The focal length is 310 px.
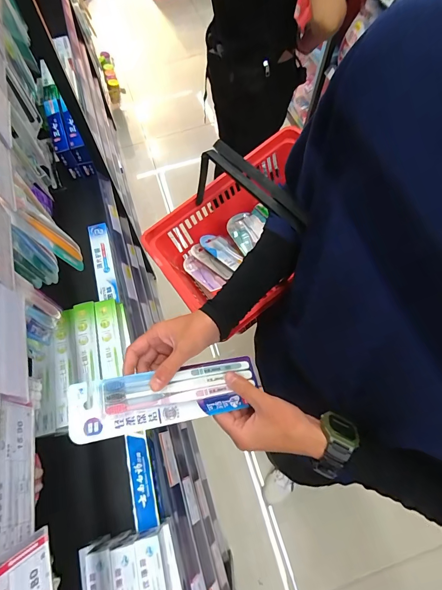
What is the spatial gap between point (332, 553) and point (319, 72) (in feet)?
6.811

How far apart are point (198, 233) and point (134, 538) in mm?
584

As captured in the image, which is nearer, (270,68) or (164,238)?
(164,238)

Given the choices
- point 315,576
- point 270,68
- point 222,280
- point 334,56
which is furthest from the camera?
point 334,56

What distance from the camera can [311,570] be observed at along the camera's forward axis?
1.255 metres

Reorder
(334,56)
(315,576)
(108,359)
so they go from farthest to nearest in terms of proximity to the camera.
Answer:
(334,56) → (315,576) → (108,359)

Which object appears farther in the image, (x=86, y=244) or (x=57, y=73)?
(x=86, y=244)

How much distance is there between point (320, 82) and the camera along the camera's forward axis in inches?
60.45

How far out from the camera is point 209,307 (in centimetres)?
41.8

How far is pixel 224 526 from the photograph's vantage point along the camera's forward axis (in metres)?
1.288

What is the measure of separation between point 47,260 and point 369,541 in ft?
5.057

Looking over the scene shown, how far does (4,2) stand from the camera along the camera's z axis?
0.575 m

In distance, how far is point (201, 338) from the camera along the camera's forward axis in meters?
0.387

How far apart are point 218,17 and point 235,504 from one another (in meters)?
1.665

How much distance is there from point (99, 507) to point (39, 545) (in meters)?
0.599

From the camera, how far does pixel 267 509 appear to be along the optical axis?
126.0 cm

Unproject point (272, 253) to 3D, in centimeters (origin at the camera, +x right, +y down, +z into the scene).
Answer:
(7.0, -5.9, 44.0)

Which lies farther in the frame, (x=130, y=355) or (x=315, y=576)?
(x=315, y=576)

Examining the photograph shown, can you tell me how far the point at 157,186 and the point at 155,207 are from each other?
135mm

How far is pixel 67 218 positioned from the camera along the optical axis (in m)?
0.920

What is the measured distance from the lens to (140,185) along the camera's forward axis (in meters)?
1.931

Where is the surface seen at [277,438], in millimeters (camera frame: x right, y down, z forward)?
(63, 160, 374)

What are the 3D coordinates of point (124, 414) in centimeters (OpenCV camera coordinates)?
(-11.2, 13.6, 36.7)
